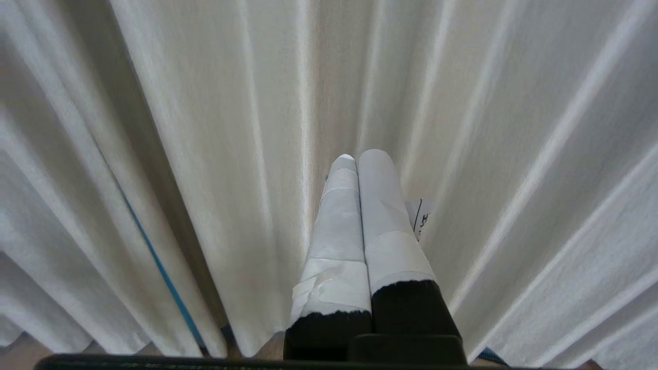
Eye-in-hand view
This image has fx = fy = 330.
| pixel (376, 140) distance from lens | 470 mm |
